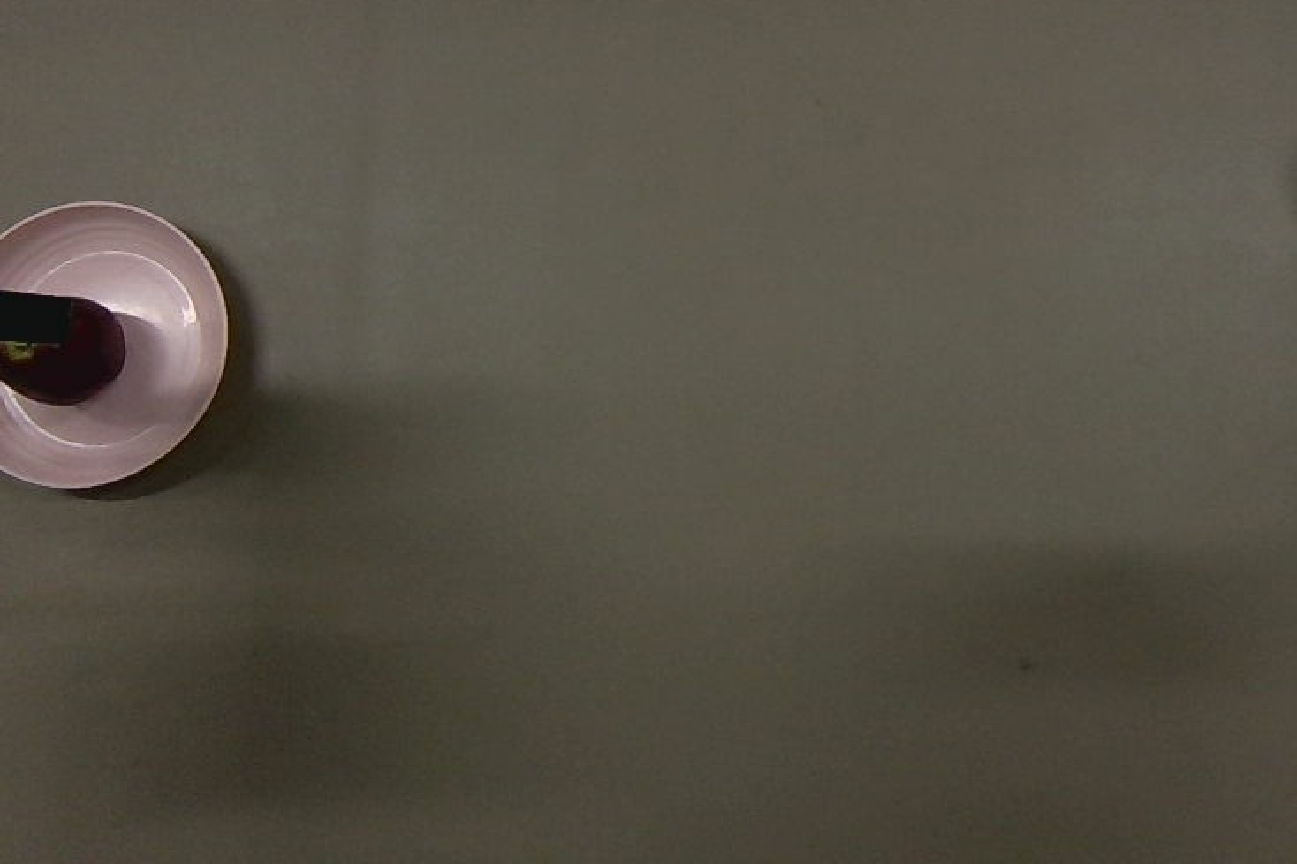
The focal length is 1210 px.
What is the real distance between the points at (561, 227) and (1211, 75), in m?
0.500
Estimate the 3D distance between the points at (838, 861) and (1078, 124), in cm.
55.2
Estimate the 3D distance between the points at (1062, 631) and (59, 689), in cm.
69.3
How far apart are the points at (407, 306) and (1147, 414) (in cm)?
54.5
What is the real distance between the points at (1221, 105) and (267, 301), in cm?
71.3
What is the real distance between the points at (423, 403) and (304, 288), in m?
0.120
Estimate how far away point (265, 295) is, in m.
0.868
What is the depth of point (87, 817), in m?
0.818
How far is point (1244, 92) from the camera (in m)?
0.910
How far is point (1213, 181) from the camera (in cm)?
89.7
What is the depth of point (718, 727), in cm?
84.4
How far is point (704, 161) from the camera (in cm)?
89.6
